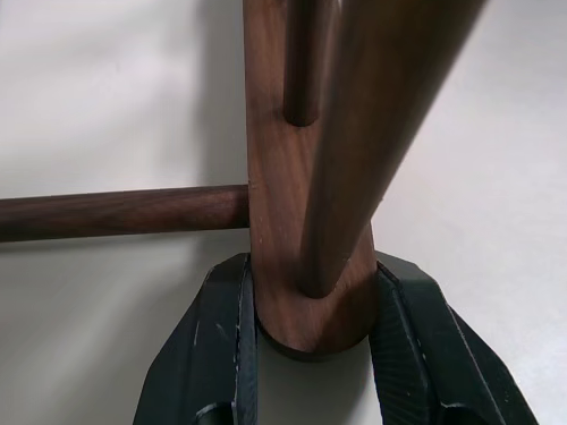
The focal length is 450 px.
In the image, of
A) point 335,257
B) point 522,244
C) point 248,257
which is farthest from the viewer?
point 522,244

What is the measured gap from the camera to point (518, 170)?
13.4 cm

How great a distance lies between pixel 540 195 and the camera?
5.14 inches

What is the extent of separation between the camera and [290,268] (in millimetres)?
89

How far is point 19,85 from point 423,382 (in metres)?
0.151

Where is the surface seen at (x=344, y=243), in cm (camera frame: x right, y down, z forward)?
(0.9, 0.5, 6.6)

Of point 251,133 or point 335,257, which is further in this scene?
point 251,133

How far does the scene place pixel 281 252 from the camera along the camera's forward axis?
0.091 metres

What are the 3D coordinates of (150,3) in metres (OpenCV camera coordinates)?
(-0.048, -0.075, 0.159)

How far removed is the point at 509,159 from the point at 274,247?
8.6 centimetres

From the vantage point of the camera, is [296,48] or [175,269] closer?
[296,48]

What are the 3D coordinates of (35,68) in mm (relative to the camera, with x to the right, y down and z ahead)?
(-84, -49, 148)

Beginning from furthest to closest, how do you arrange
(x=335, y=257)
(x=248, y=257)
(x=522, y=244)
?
(x=522, y=244)
(x=248, y=257)
(x=335, y=257)

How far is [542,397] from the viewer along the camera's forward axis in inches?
4.23

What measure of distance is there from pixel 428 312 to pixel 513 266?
64mm

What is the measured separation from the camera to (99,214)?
0.357 feet

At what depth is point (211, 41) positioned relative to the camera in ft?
0.502

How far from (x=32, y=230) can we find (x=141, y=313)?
0.034 meters

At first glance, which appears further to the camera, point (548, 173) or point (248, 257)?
point (548, 173)

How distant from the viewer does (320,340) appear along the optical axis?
83 mm

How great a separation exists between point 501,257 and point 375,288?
0.055 meters

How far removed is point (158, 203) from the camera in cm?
11.0

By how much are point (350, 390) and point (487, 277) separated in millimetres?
49
